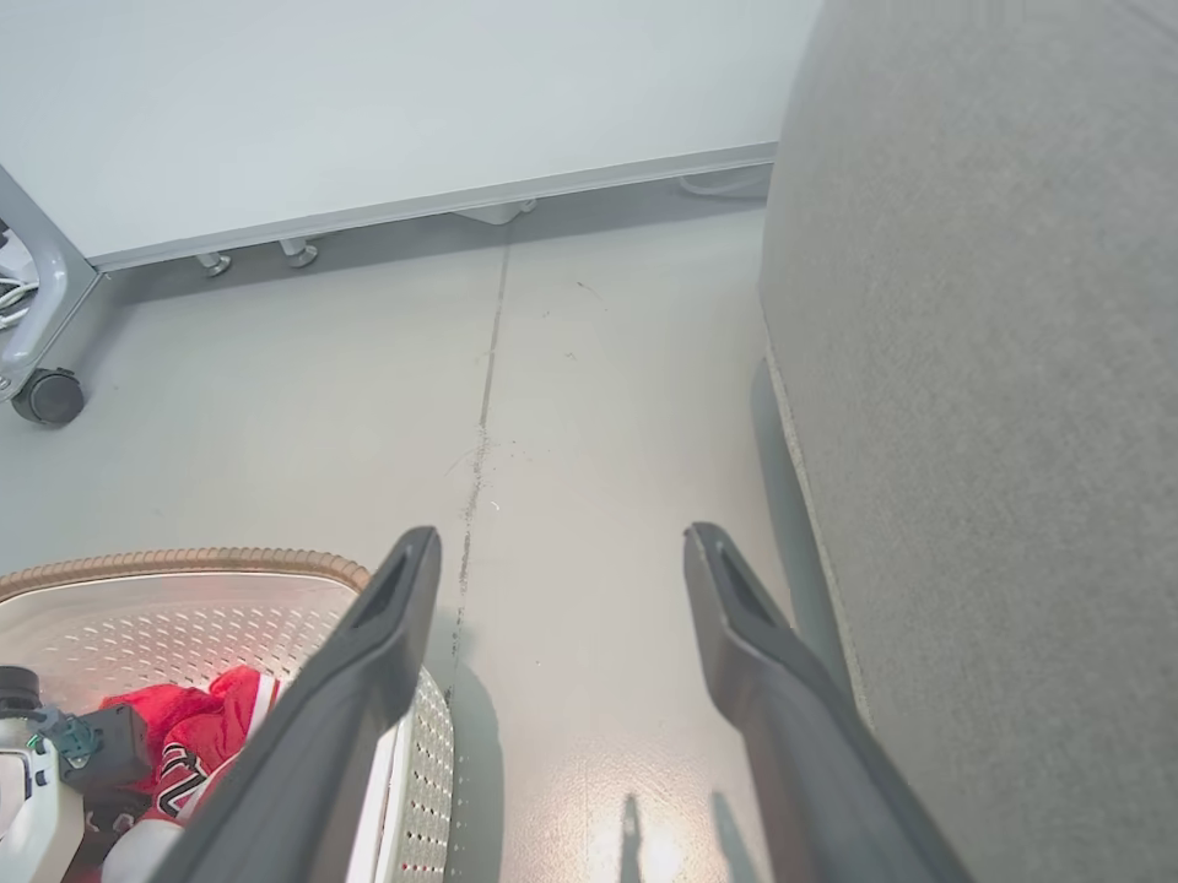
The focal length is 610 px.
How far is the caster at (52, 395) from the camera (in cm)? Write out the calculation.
Physical size: about 5.8 cm
Opposite edges: (33, 421), (71, 373)
Apparent size = sqrt((71 - 33)^2 + (421 - 373)^2) = 61 px
Distance from the camera = focal length * physical size / apparent size = 610 * 5.8 / 61 = 58.0 cm
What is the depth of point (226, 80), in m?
0.51
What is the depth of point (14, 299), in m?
0.77
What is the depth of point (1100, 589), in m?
0.12
